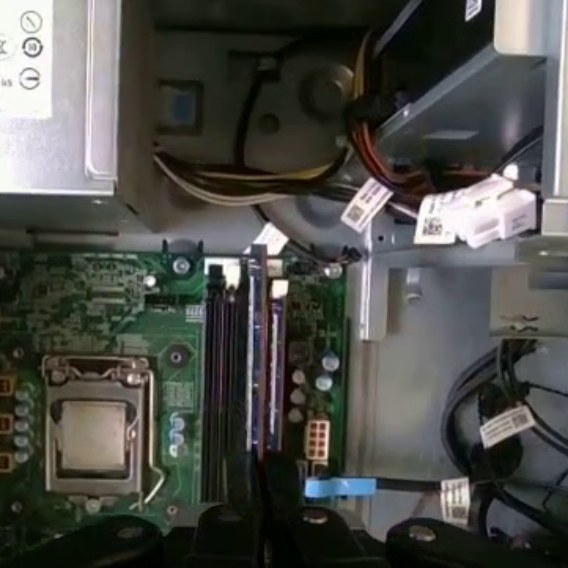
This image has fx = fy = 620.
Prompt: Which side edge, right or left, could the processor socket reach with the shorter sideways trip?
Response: Left.

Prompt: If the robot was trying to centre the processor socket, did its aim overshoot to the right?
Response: Yes.

